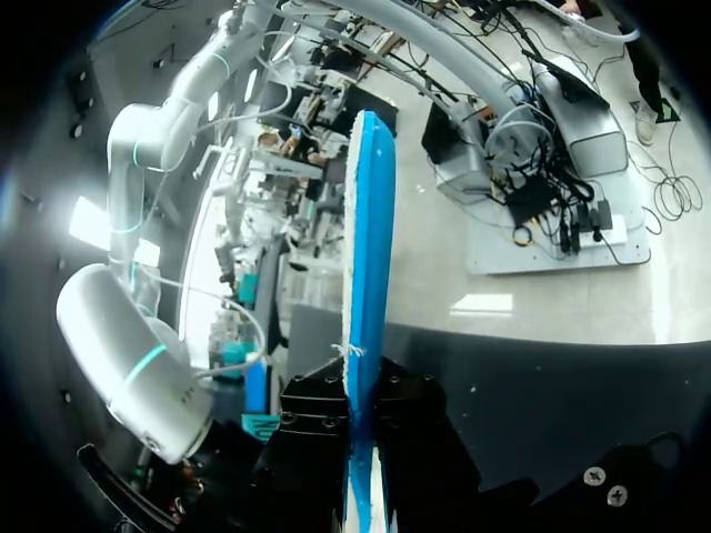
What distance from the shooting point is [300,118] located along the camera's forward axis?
1.773 meters

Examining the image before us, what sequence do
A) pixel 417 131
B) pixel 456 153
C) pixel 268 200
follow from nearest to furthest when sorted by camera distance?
pixel 456 153, pixel 417 131, pixel 268 200

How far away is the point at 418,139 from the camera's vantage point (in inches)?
60.20

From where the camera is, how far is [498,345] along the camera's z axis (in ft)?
0.562

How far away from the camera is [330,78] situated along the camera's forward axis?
10.457 ft

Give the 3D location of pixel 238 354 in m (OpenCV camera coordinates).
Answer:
(-1.044, 0.689, 1.701)

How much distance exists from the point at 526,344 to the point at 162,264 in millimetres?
5602

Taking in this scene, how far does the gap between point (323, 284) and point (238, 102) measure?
220.10 inches

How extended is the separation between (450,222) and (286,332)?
1.120 meters

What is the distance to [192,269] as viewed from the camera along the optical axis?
4206 mm

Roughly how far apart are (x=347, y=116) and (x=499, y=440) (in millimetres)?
2115

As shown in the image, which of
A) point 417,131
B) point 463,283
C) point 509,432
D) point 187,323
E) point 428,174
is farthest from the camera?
point 187,323

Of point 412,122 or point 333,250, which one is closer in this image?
point 412,122

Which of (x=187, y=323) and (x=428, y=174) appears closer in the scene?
(x=428, y=174)

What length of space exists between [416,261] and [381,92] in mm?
2347

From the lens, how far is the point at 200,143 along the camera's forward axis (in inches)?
149.37

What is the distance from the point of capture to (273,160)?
181.2 cm

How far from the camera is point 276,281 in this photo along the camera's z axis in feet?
4.230

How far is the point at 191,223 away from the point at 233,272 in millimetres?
4298

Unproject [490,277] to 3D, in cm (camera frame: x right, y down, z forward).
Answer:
(54.8, 1.7, 90.1)

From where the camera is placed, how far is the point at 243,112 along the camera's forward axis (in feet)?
14.420

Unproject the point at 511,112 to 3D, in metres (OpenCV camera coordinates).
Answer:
(0.465, -0.500, 0.492)

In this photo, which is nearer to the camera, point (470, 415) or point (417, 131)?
point (470, 415)
